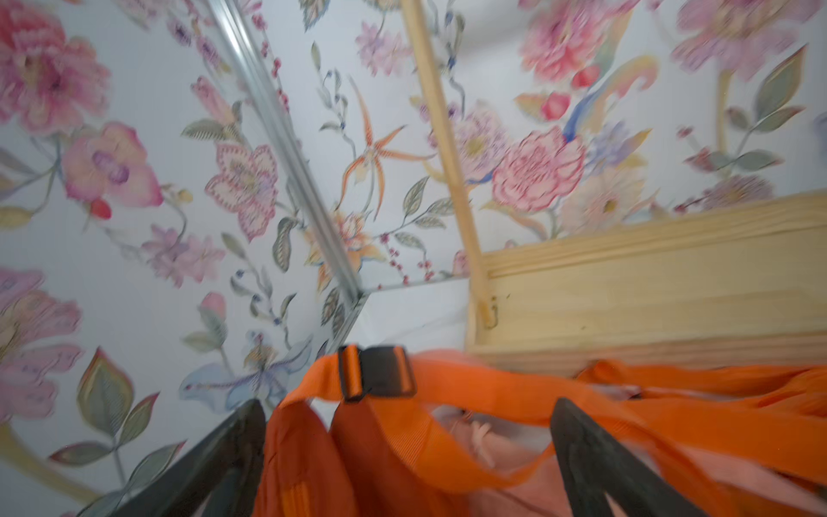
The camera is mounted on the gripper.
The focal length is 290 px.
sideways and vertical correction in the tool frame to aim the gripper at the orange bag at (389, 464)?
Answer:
left 0.6 inches / down 5.7 inches
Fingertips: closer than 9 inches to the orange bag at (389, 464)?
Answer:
yes
